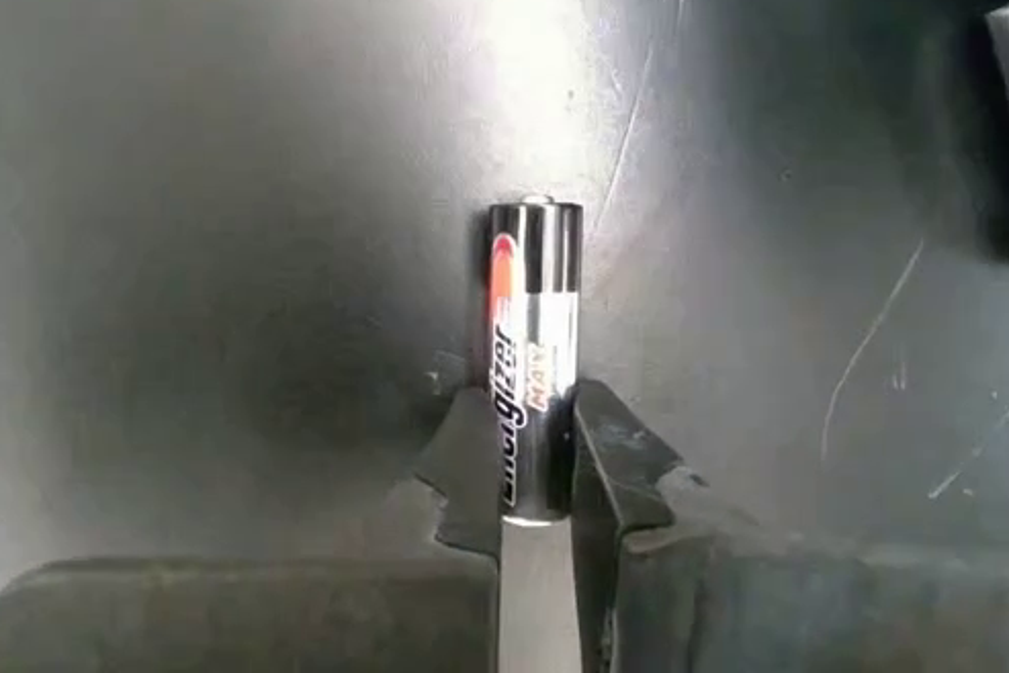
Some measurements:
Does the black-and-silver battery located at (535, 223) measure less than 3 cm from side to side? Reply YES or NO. YES
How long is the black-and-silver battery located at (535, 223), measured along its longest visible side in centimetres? around 5.0 cm
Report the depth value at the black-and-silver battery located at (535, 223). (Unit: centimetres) around 9.8 cm
